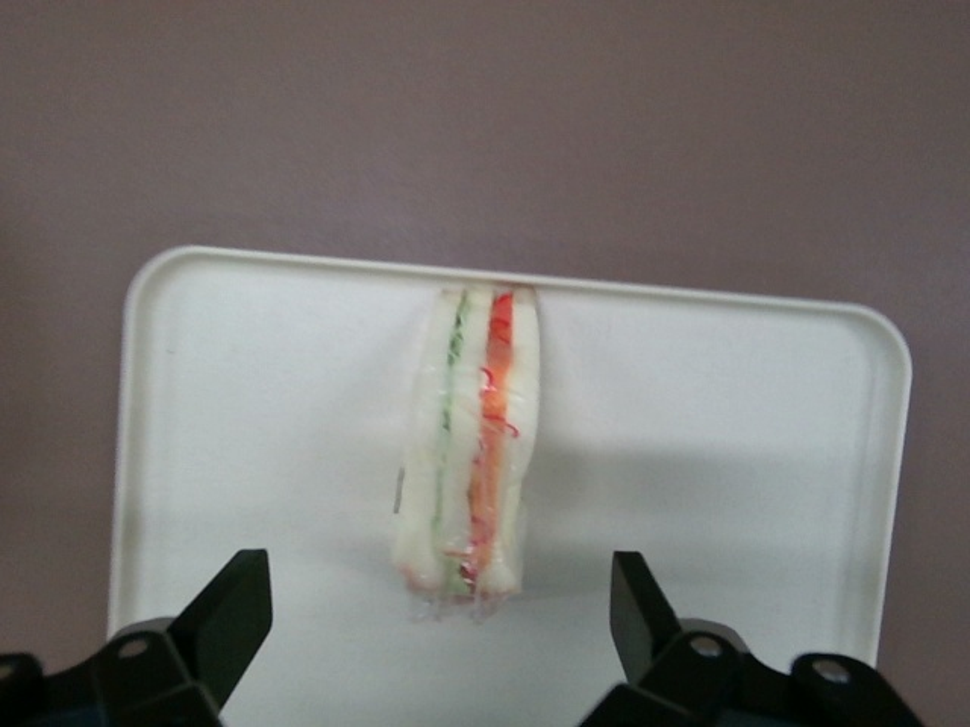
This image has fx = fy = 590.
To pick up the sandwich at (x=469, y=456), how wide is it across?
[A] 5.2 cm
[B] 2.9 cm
A

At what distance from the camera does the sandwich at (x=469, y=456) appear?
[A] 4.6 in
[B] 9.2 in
B

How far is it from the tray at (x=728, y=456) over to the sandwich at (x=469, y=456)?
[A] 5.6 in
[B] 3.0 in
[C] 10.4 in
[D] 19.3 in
A

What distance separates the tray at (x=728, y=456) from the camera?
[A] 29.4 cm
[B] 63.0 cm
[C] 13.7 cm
A

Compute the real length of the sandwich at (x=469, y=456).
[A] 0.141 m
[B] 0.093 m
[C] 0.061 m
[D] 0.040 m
A

